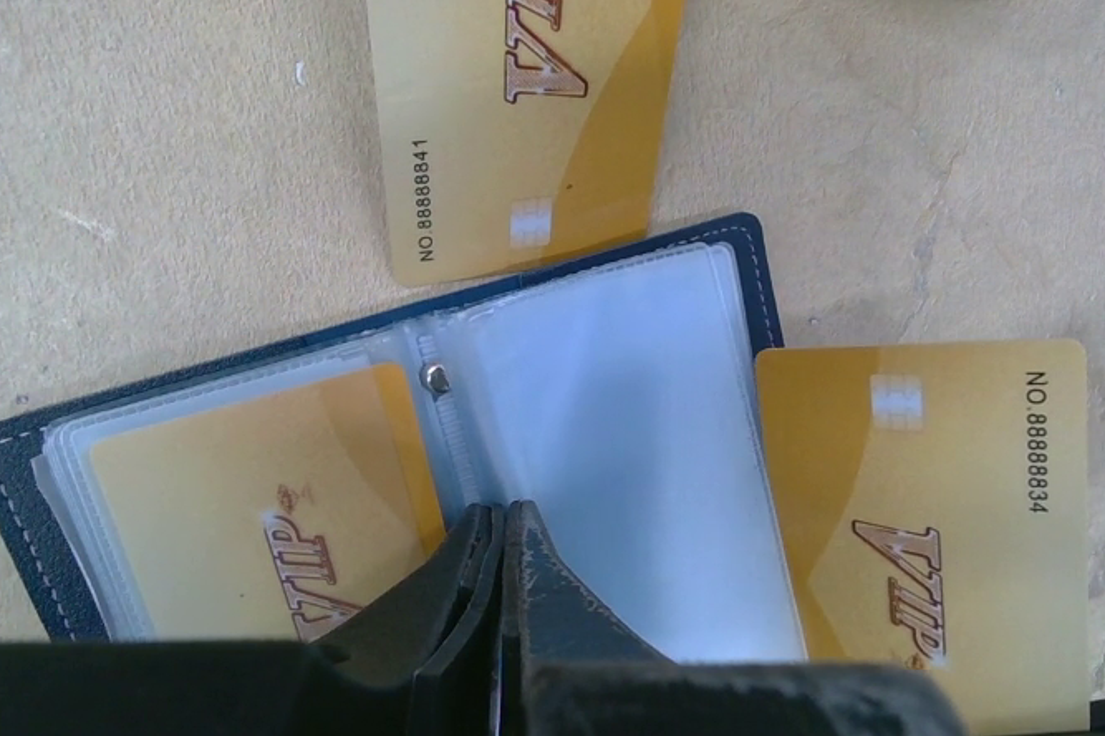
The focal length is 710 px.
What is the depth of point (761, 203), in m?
0.16
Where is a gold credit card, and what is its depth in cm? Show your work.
Pixel: (270, 499)
Endpoints: (126, 559), (431, 479)
Size in pixels = sqrt((431 - 126)^2 + (559 - 479)^2) = 315 px
Actual size ≈ 5.6 cm
Depth = focal length * actual size / size in pixels = 710 * 5.6 / 315 = 12.6 cm
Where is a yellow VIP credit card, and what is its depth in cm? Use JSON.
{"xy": [928, 433], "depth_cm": 12.6}
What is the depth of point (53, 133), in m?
0.12
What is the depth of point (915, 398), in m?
0.13
